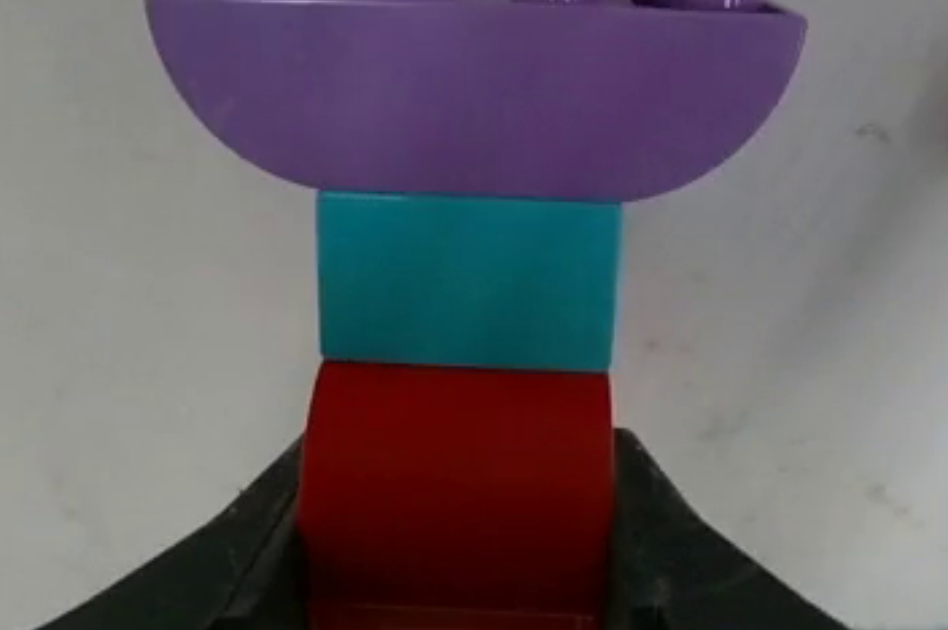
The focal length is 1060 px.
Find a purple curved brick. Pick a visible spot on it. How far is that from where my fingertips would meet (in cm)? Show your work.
Where the fingertips would meet: at (464, 450), depth ≈ 14.9 cm
Purple curved brick: at (472, 92), depth ≈ 10.2 cm
Ahead = object depth − fingertip depth = 10.2 − 14.9 = -4.7 cm
Right of the fingertips ≈ 0.3 cm
Down from the fingertips ≈ -4.0 cm
Total distance = √(ahead² + right² + down²) = √((-4.7)² + 0.3² + (-4.0)²) = 6.2 cm
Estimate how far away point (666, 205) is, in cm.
14.6
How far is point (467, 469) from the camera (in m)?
0.112
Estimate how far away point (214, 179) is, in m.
0.153
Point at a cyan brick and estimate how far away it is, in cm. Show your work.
Location: (429, 278)
Edges: (318, 276), (614, 287)
Size in the image = √((614 − 318)² + (287 − 276)²) = 296 px
True size ≈ 3.2 cm
Distance = focal length × true size / size in the image = 1060 × 3.2 / 296 = 11.5 cm
